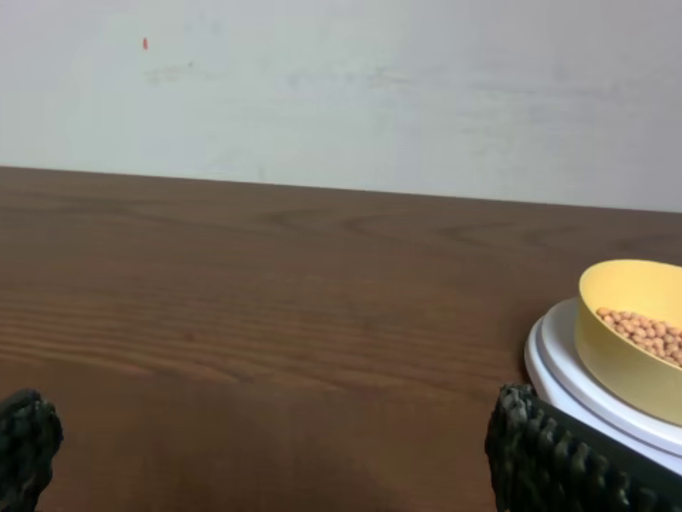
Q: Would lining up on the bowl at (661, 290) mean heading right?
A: yes
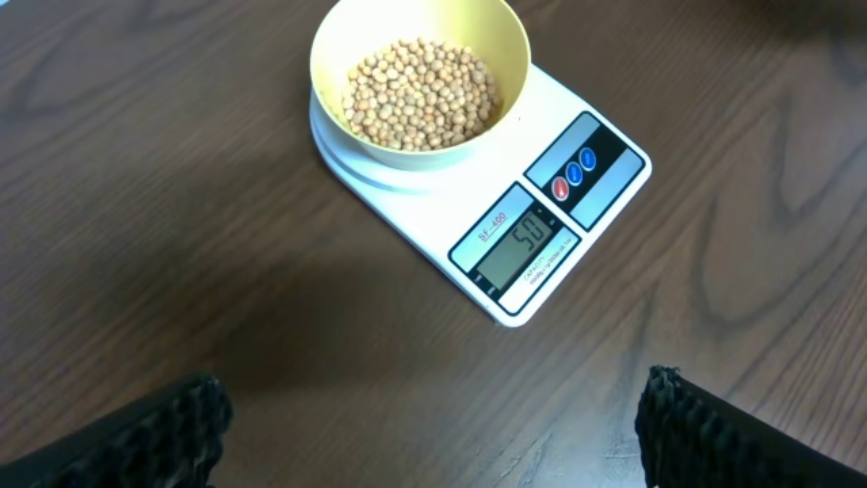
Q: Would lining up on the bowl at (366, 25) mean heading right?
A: no
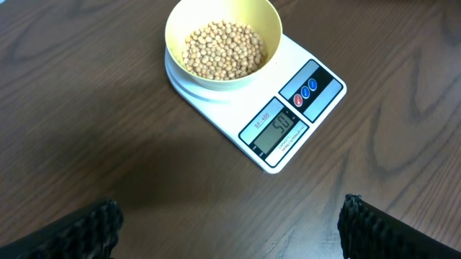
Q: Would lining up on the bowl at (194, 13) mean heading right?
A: no
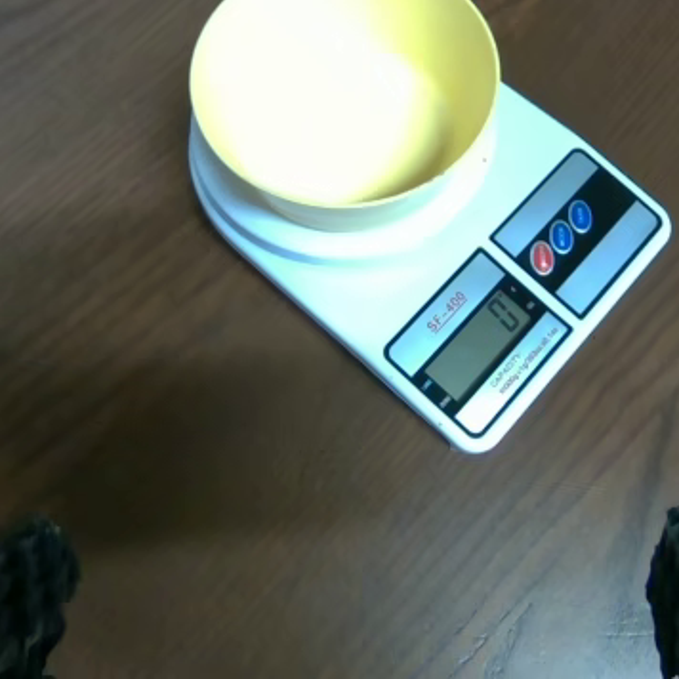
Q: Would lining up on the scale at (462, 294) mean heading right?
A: yes
